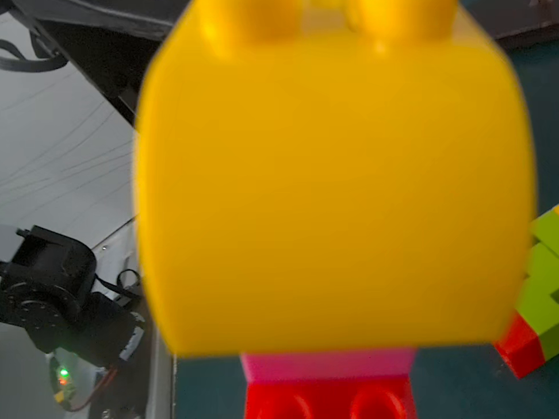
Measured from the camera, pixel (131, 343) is 434 mm away.
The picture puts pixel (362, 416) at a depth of 64 mm.
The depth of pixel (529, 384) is 206 mm.
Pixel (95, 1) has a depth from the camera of 160 mm.
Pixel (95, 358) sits 415 mm from the camera.
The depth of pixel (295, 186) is 48 mm.
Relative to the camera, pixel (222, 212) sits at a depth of 49 mm.
